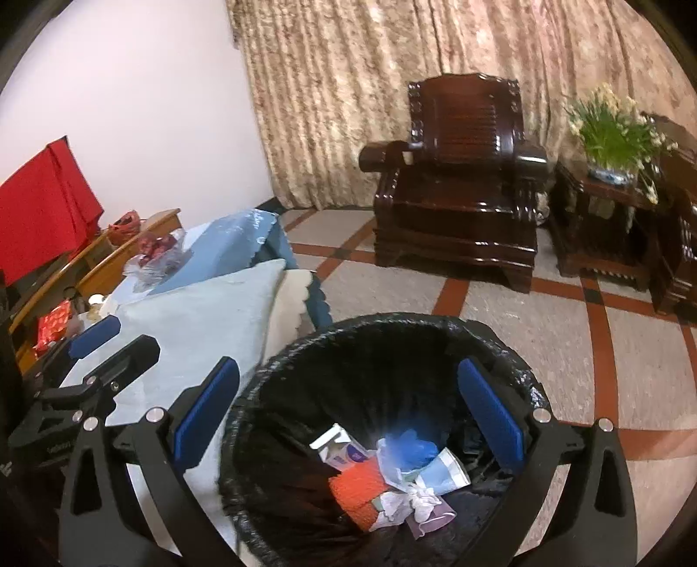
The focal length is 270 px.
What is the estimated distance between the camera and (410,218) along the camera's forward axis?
1.154 m

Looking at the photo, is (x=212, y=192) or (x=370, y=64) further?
(x=212, y=192)

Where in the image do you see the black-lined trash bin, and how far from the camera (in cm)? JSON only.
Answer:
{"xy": [529, 384], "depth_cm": 21.1}

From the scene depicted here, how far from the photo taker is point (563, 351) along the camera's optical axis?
71.1 centimetres

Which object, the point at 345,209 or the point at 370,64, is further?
the point at 345,209

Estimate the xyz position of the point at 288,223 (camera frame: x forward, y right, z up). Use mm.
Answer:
(2243, -530, 536)

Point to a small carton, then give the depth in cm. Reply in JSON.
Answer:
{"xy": [338, 447], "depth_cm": 34.7}

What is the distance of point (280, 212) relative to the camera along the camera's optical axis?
2.521 meters

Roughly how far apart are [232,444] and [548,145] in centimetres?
182.3

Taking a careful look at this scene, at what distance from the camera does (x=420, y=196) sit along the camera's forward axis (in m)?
1.176

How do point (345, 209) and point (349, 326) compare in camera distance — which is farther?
point (345, 209)

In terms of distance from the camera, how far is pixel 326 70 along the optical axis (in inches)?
61.87

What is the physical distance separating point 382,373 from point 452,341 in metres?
0.117

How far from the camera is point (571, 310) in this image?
0.836 m

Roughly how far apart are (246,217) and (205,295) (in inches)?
21.97

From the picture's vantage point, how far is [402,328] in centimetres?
32.9

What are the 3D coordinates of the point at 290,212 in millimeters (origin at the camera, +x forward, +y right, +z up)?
(2494, -572, 715)

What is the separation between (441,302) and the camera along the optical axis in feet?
3.599

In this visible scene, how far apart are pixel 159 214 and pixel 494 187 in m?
2.080
